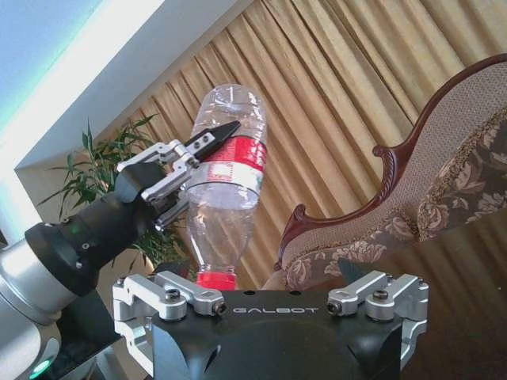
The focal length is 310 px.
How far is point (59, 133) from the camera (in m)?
2.343
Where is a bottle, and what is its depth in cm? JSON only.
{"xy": [224, 185], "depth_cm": 25.8}
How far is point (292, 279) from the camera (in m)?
1.660
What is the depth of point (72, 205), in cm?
261.6
